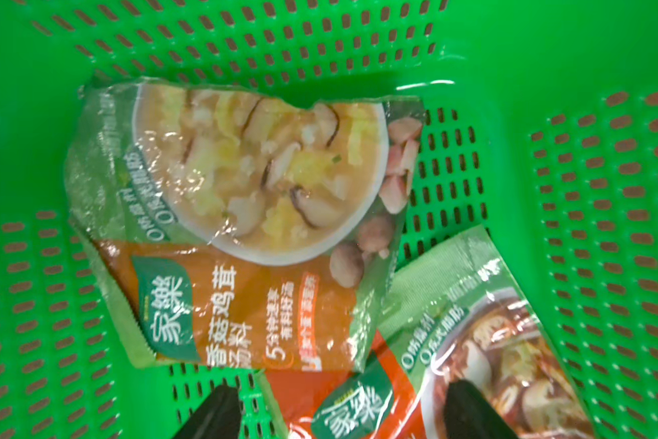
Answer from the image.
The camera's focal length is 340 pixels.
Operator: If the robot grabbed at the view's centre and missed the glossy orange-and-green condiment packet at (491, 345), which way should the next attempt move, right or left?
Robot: Right.
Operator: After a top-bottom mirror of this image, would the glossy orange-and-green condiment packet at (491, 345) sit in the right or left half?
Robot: Right.
